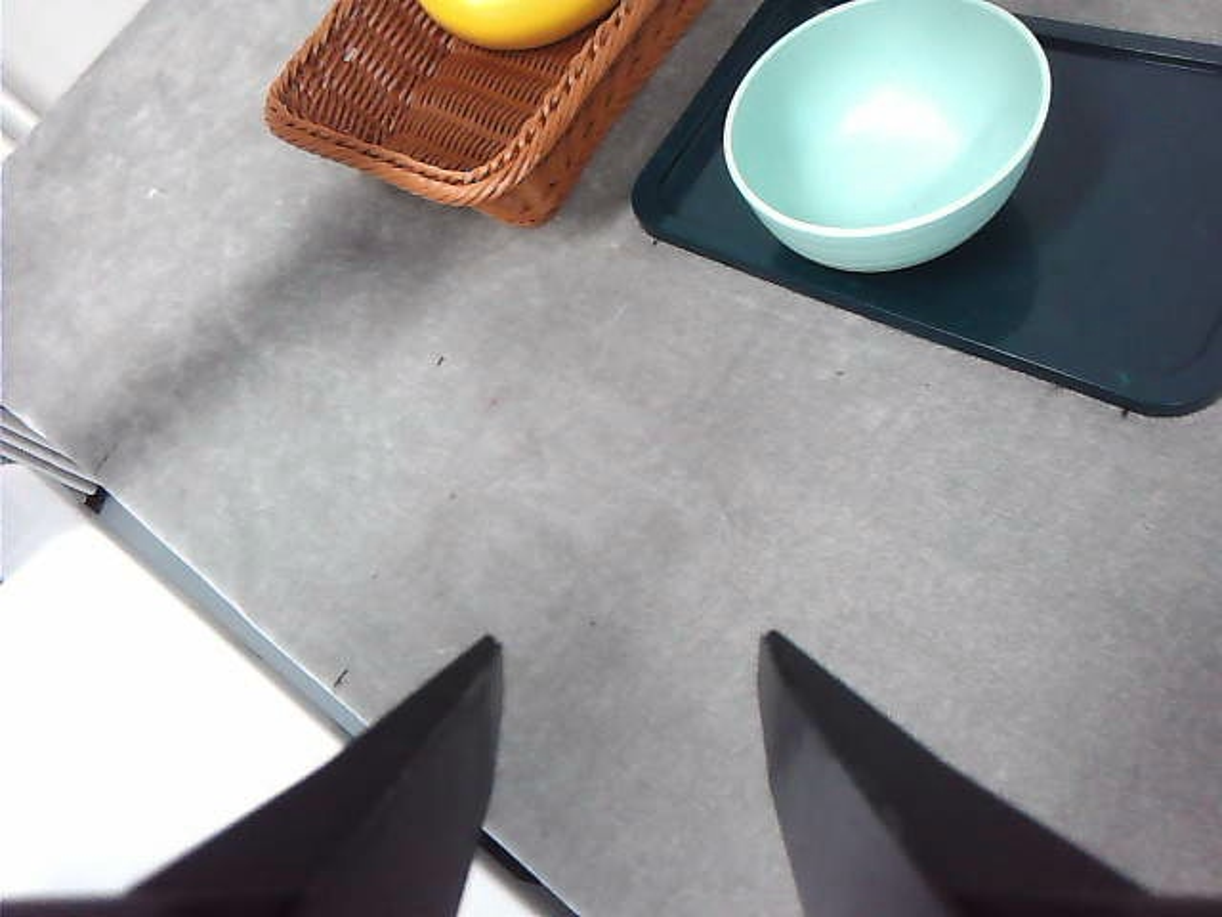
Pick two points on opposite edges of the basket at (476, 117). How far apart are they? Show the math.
Real span ≈ 19.4 cm
Edge pixels: (264, 113), (621, 113)
Apparent span = 621 − 264 = 357 px
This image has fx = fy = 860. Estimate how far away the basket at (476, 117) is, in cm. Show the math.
Distance = focal length × real span / apparent span = 860 × 19.4 / 357 = 46.7 cm
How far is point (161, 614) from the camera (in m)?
0.424
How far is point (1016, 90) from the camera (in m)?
0.331
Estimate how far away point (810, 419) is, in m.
0.352
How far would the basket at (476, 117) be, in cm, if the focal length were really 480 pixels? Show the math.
Distance = focal length × real span / apparent span = 480 × 19.4 / 357 = 26.1 cm
